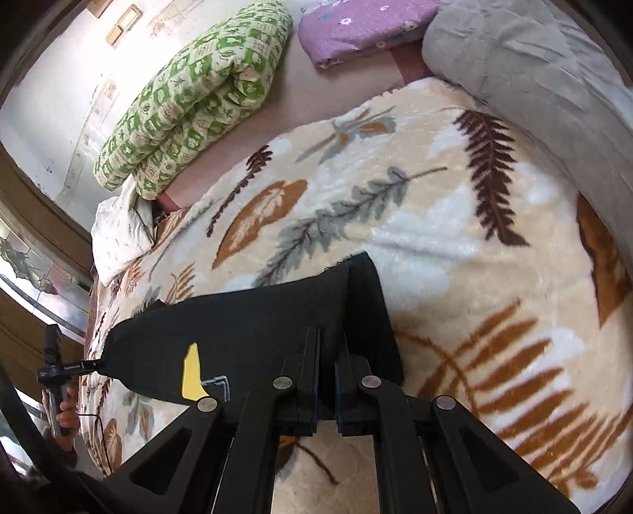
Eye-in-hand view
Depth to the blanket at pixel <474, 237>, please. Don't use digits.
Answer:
fifteen centimetres
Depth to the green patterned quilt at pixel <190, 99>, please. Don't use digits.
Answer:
twenty-seven centimetres
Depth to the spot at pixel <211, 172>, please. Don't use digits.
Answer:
forty-nine centimetres
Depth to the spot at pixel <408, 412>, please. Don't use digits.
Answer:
six centimetres
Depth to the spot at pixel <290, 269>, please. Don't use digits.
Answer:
twenty-three centimetres
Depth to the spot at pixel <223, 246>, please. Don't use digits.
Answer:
thirty-two centimetres
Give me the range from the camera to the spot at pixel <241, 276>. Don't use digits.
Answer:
twenty-six centimetres
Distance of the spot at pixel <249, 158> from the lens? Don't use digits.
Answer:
forty-five centimetres
